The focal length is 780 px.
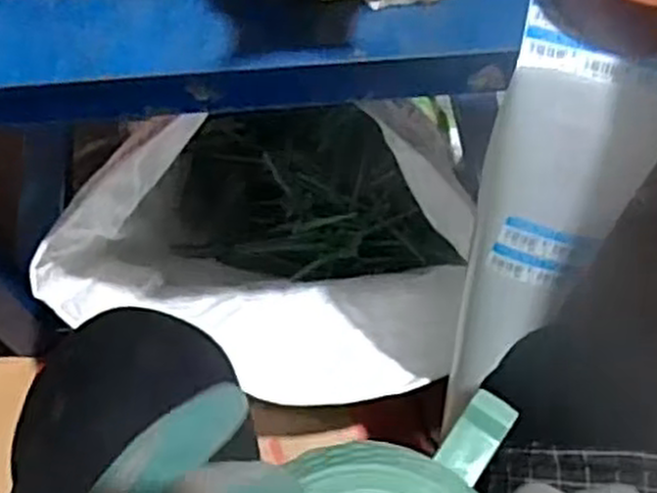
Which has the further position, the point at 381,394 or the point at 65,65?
the point at 381,394

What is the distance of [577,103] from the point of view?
0.50m

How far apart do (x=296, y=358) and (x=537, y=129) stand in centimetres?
36.6

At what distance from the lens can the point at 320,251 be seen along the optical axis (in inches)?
38.22

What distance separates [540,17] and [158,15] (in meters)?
0.24

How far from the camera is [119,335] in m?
0.45

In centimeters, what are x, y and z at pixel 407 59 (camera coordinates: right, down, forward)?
(5.0, -11.7, 48.9)

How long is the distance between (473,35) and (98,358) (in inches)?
11.87

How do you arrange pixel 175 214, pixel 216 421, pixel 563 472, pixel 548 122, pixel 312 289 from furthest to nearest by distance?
pixel 175 214, pixel 312 289, pixel 548 122, pixel 563 472, pixel 216 421

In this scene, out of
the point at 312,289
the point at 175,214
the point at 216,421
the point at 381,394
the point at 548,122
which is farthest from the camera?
the point at 175,214

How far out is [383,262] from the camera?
3.080 feet

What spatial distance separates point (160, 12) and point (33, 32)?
78 mm

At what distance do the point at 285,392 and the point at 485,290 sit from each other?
0.23 metres

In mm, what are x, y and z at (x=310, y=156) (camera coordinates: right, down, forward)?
(-23, -122, 1063)

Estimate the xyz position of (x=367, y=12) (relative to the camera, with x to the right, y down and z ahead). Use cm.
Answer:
(2.5, -15.0, 50.3)

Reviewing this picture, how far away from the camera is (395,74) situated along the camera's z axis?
20.28 inches

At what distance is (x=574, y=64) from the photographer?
50.0 centimetres

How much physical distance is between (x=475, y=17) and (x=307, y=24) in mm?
107

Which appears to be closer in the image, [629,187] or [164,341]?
[164,341]

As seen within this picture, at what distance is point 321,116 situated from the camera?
3.562ft

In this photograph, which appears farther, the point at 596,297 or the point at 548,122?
the point at 596,297

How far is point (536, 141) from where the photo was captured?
20.47 inches

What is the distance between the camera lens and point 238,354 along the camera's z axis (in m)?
0.78
